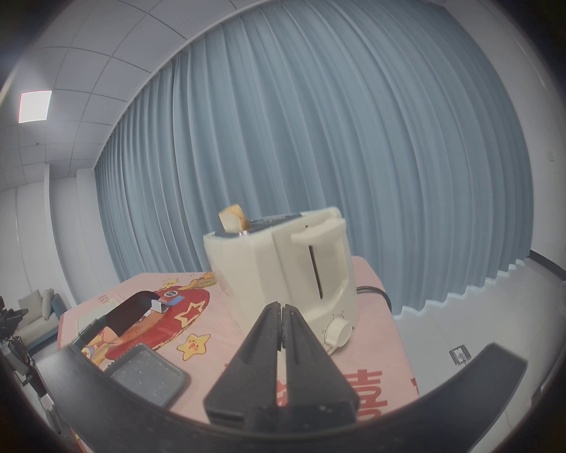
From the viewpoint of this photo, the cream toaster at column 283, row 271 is 0.111m away.
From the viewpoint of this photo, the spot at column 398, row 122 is 0.580m away.
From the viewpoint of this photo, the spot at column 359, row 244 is 0.808m away.
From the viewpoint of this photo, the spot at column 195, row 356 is 0.160m away.
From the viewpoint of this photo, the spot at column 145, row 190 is 1.214m away.
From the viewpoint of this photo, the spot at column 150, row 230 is 1.290m away.
